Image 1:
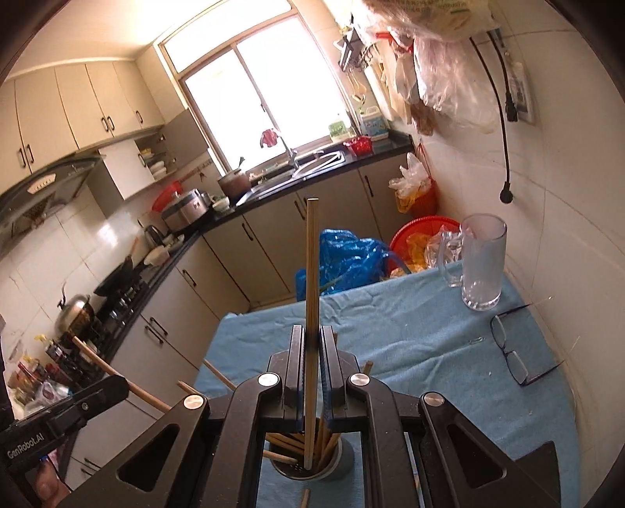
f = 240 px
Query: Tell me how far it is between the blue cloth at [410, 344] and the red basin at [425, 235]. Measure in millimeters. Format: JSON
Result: {"value_mm": 566}
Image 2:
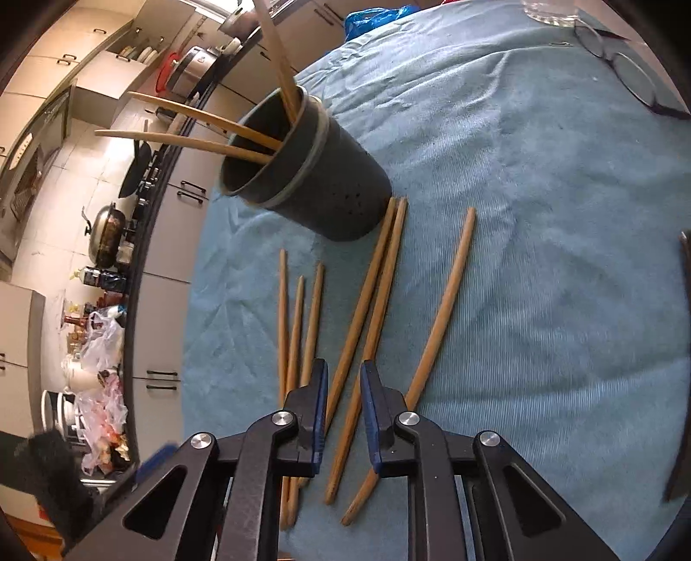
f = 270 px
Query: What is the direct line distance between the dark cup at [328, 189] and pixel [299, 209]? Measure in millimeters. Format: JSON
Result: {"value_mm": 22}
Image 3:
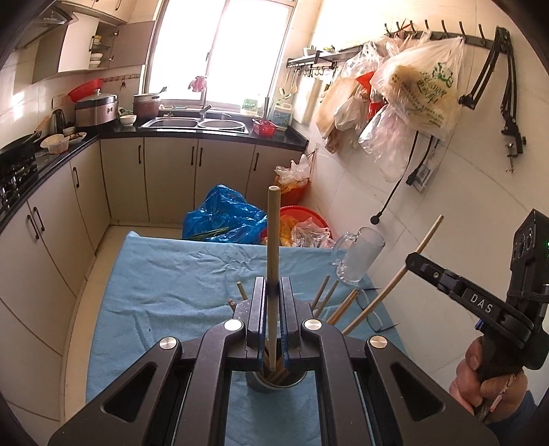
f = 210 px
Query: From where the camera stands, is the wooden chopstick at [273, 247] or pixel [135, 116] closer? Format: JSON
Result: {"value": "wooden chopstick at [273, 247]"}
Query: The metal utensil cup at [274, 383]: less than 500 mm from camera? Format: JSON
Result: {"value": true}
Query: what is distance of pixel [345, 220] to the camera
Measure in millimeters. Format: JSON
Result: {"value_mm": 925}
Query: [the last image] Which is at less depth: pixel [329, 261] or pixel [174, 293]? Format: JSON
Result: {"value": "pixel [174, 293]"}
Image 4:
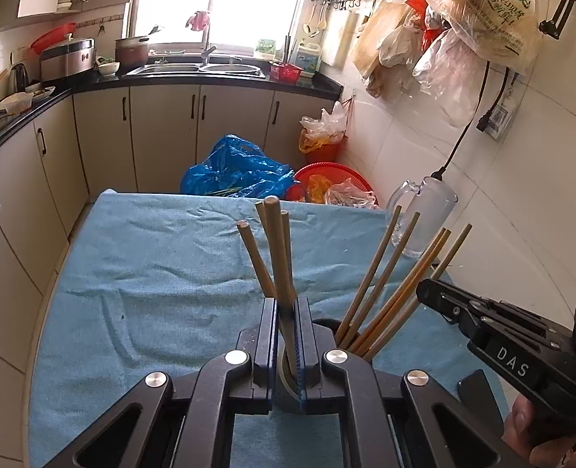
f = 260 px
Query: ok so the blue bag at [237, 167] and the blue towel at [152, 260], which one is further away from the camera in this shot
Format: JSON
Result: {"value": "blue bag"}
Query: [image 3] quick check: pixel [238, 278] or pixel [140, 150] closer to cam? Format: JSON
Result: {"value": "pixel [238, 278]"}
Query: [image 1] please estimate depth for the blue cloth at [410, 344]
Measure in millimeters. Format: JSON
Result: {"value_mm": 359}
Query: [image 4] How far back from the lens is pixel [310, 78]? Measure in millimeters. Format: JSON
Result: {"value_mm": 1433}
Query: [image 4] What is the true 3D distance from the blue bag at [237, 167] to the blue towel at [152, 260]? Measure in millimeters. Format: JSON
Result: {"value_mm": 511}
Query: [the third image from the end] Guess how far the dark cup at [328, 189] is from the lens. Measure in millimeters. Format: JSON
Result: {"value_mm": 146}
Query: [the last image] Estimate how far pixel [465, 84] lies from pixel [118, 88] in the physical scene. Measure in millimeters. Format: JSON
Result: {"value_mm": 1388}
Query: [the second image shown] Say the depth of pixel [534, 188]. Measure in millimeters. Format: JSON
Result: {"value_mm": 119}
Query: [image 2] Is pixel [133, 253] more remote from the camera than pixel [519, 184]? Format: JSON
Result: {"value": true}
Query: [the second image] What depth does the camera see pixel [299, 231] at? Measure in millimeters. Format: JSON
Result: {"value_mm": 241}
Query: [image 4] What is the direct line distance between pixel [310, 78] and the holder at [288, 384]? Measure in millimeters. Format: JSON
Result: {"value_mm": 1667}
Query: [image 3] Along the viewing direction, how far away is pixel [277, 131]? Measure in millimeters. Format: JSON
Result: {"value_mm": 1547}
